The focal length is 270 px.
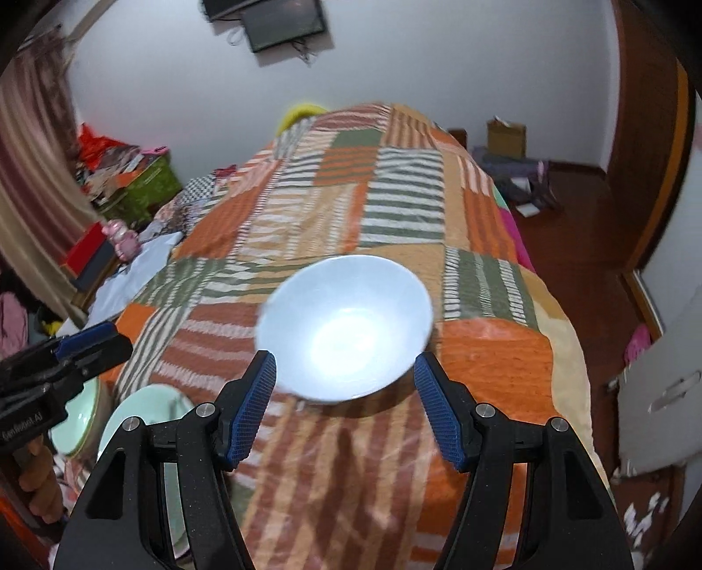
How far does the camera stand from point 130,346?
0.129 metres

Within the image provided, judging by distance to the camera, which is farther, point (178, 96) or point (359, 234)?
point (178, 96)

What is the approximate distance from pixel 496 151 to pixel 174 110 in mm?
1894

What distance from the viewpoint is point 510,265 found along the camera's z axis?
284 mm

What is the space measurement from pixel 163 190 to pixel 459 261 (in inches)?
71.06

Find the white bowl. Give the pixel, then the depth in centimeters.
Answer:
[346, 326], 26.3 centimeters

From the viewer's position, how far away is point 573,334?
0.199 m

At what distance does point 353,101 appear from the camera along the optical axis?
3.968 feet

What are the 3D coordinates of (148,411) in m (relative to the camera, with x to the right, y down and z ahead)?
(-0.213, 0.131, 0.219)

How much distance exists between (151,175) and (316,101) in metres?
1.102

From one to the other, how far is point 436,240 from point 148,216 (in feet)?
5.305

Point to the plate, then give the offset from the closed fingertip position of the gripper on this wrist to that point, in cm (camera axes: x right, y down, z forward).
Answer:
[145, 407], offset (-22.0, 9.3, 9.1)

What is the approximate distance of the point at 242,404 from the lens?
7.8 centimetres

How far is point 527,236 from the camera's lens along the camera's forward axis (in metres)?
1.028

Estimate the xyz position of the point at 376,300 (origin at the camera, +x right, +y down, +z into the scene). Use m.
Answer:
(0.032, 0.008, 0.258)

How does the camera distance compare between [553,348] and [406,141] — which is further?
[406,141]

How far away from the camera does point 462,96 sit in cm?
110.3

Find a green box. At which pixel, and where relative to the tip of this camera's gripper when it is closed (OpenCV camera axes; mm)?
[148,184], offset (-1197, -693, 1131)

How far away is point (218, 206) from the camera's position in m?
0.535

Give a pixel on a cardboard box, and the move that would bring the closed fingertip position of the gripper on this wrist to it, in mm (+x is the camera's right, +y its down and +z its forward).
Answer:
[507,133], offset (799, -803, 847)

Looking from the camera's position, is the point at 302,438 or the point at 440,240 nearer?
the point at 302,438

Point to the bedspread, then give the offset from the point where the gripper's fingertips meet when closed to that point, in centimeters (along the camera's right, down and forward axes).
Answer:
[395, 219], offset (7.5, -14.2, 25.6)
